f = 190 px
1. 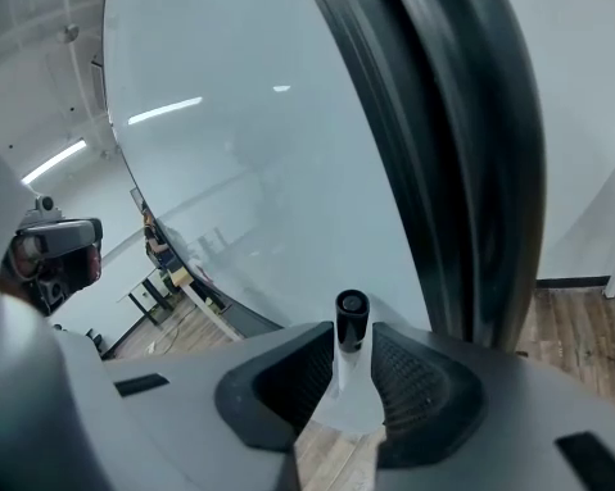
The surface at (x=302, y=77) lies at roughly 5.3cm from the camera.
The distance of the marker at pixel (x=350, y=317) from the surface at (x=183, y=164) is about 19.8cm.
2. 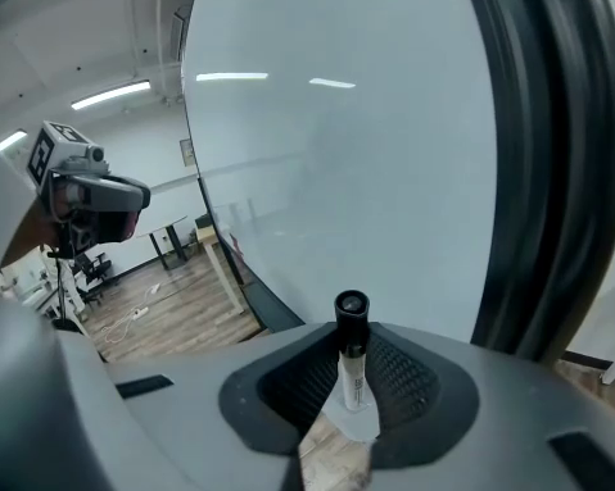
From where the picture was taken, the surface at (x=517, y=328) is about 4.8cm away.
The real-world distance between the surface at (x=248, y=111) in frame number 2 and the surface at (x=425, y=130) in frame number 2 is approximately 20.1cm.
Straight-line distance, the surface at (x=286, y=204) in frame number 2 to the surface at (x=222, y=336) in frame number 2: 174.1cm.
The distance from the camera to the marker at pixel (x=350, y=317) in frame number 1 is 10.2cm.
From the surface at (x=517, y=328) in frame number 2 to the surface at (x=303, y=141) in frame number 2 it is 16.4cm.
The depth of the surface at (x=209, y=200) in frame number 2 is 94.3cm.
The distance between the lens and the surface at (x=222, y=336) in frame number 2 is 156.7cm.
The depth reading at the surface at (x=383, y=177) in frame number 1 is 5.7cm.
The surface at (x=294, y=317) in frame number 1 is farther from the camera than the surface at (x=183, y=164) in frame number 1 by 5.0cm.
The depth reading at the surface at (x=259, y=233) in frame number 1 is 14.4cm.
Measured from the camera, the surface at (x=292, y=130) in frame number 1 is 6.9cm away.
